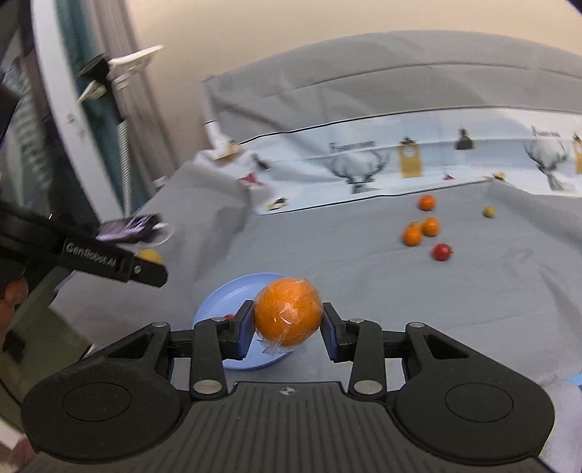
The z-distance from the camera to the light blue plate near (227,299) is 0.482 metres.
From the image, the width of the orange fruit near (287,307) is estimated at 0.032 metres.
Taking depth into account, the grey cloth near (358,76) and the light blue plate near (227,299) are 0.647 metres apart.
